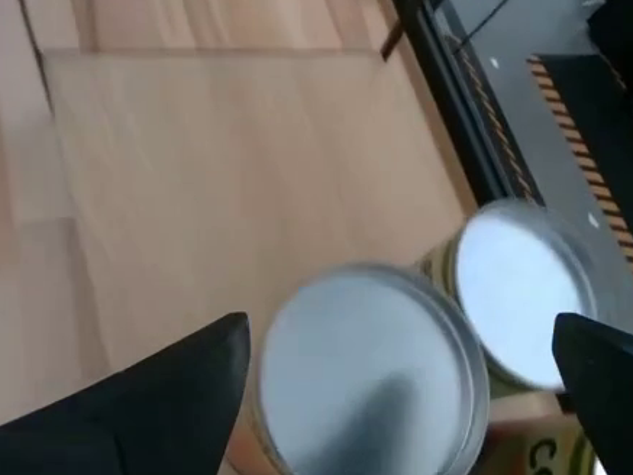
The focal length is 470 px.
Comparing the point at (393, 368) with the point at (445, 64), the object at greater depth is the point at (445, 64).
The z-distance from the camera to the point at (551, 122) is 171.7 cm.
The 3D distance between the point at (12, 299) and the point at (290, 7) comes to 28.3 cm.
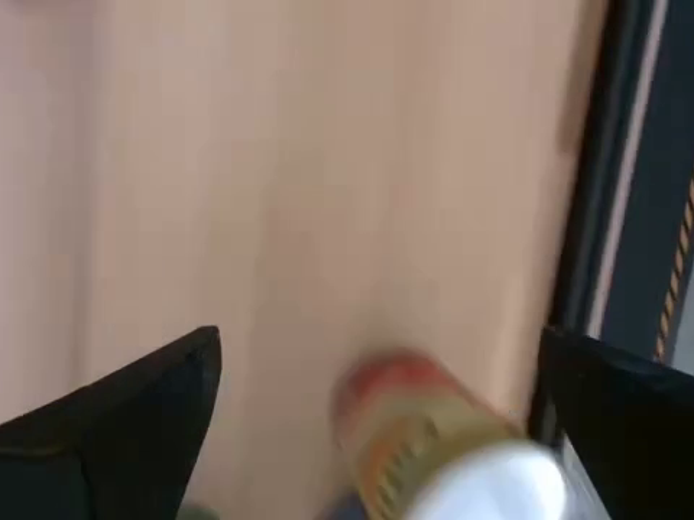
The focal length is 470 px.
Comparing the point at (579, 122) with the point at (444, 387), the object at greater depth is the point at (579, 122).
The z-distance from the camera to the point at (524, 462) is 14.8 cm.
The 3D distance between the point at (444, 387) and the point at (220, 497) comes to 12.9 cm.
